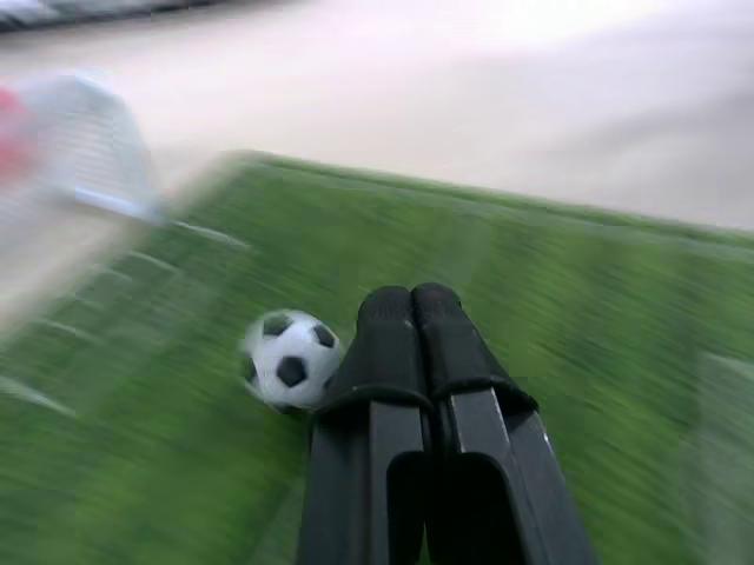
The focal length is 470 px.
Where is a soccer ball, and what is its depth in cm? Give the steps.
Pixel: (292, 359)
Edges: (266, 401), (309, 315)
Size in the image = √((309 - 266)² + (401 - 315)²) = 96 px
Real size ≈ 2.4 cm
Distance from the camera = focal length × real size / size in the image = 470 × 2.4 / 96 = 11.8 cm
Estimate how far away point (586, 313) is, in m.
0.128
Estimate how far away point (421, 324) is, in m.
0.081
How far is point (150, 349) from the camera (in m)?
0.144
